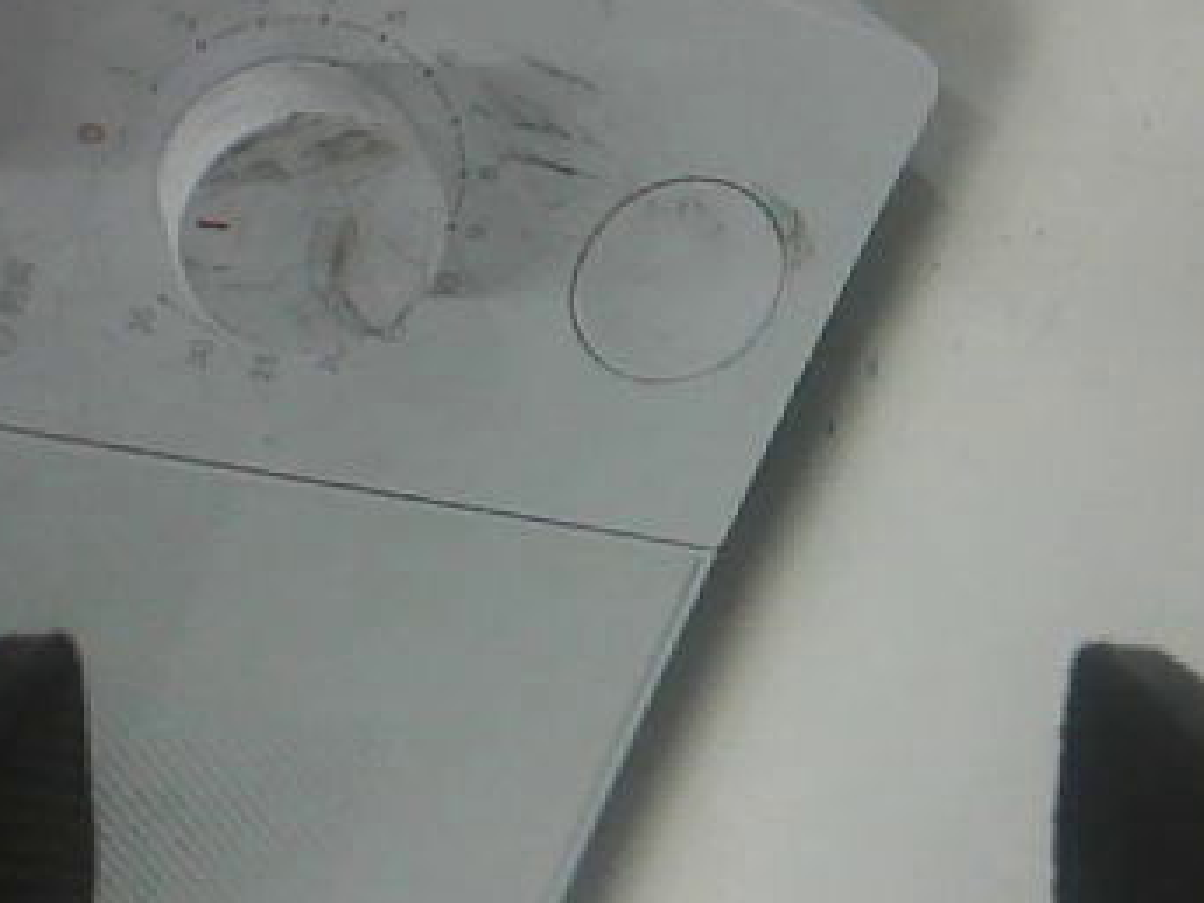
**Please work out how wide the button near <673, 278> is.**
around 3.4 cm

**distance camera the button near <673, 278>**
around 27.2 cm

